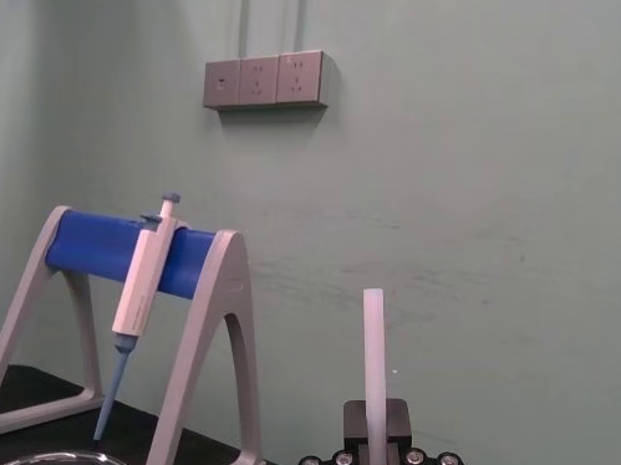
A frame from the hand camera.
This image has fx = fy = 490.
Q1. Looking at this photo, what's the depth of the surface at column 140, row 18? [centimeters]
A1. The depth is 111.4 centimeters.

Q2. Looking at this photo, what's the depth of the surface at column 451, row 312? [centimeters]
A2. The depth is 72.4 centimeters.

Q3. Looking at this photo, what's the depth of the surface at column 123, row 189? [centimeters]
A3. The depth is 113.6 centimeters.

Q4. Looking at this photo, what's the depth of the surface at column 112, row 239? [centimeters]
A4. The depth is 56.9 centimeters.

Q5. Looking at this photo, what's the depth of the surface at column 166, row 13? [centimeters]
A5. The depth is 106.7 centimeters.

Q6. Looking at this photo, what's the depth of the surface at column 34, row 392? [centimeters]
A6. The depth is 72.4 centimeters.

